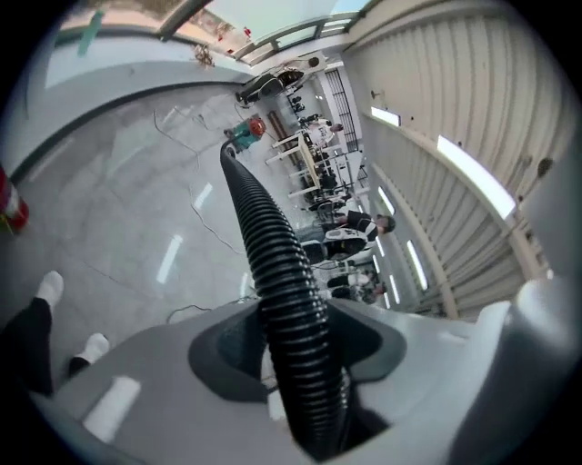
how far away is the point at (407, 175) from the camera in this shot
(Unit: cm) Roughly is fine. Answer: I'd say 249 centimeters.
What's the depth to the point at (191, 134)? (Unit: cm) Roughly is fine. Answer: I'd say 94 centimeters.
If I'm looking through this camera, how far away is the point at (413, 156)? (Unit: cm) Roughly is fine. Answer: It's about 201 centimeters away.
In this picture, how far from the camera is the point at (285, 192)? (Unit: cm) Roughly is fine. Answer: Roughly 288 centimeters from the viewpoint.
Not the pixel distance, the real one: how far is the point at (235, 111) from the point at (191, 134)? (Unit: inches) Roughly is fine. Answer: They're about 49 inches apart.
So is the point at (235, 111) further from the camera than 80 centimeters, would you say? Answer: Yep
